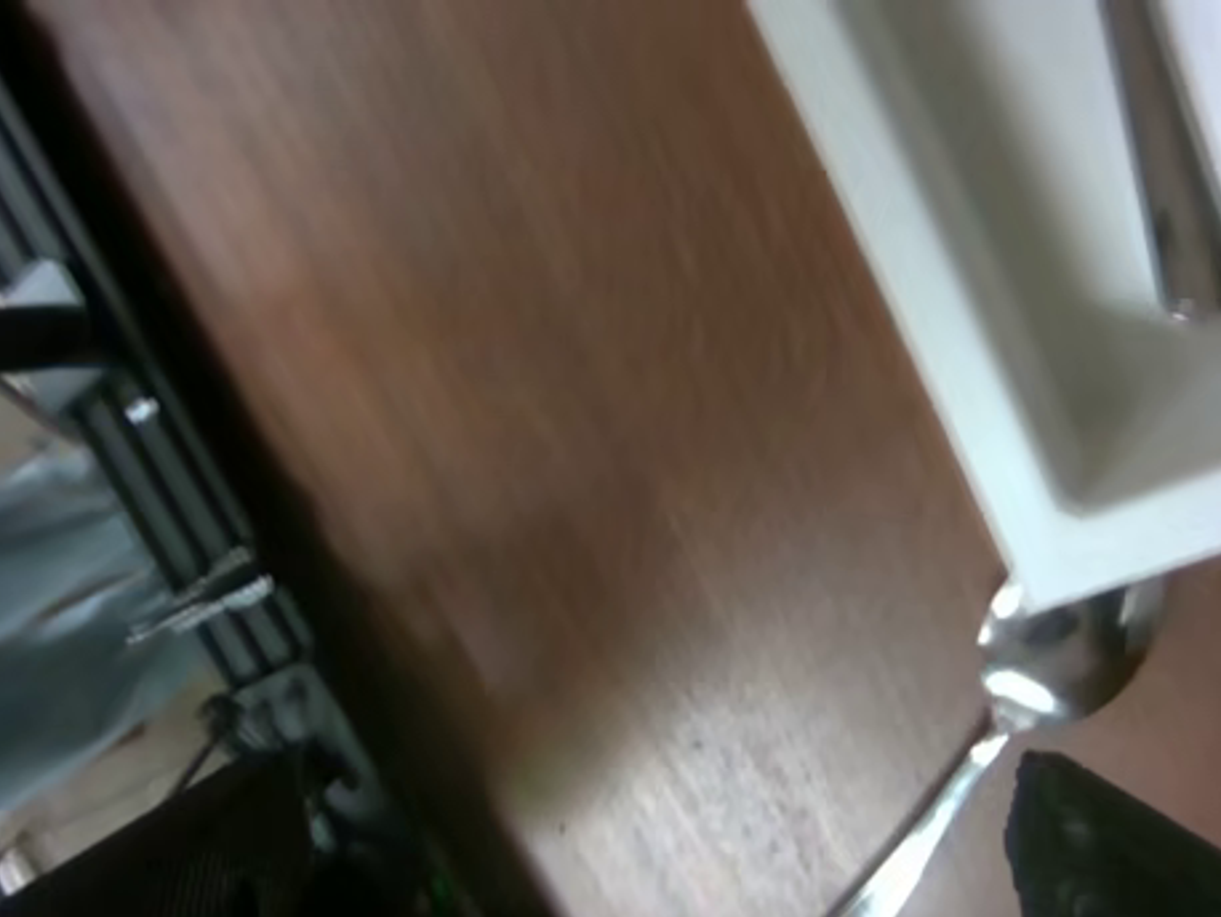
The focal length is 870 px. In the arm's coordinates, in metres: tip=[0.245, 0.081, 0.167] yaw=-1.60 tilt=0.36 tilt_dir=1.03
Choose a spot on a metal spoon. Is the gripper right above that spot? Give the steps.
Metal spoon: at (1062, 654)
Where the gripper would land: (840, 453)
Offset right in the image ≈ 0.067 m
Offset up in the image ≈ -0.053 m
Image right, in the arm's axes = (cos(yaw), sin(yaw)) = (cos(-1.60), sin(-1.60)) = (-0.029, -1.000)
Image up, in the arm's axes = (-sin(yaw), cos(yaw)) = (1.000, -0.029)
Move = offset right × image right + offset up × image up = 0.067 × (-0.029, -1.000) + (-0.053) × (1.000, -0.029) = (-0.055, -0.065) m
Target = tip + move = (0.245, 0.081) + (-0.055, -0.065) = (0.190, 0.016) m
Length of the move = √((-0.055)² + (-0.065)²) = 0.085 m
Lined up (within 0.02 m)? 0.085 ≥ 0.02, so no
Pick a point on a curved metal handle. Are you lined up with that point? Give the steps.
Curved metal handle: at (854, 915)
Where the gripper would land: (840, 453)
Offset right in the image ≈ 0.015 m
Offset up in the image ≈ -0.162 m
Image right, in the arm's axes = (cos(yaw), sin(yaw)) = (cos(-1.60), sin(-1.60)) = (-0.029, -1.000)
Image up, in the arm's axes = (-sin(yaw), cos(yaw)) = (1.000, -0.029)
Move = offset right × image right + offset up × image up = 0.015 × (-0.029, -1.000) + (-0.162) × (1.000, -0.029) = (-0.162, -0.010) m
Target = tip + move = (0.245, 0.081) + (-0.162, -0.010) = (0.083, 0.071) m
Length of the move = √((-0.162)² + (-0.010)²) = 0.162 m
Lined up (within 0.02 m)? 0.162 ≥ 0.02, so no
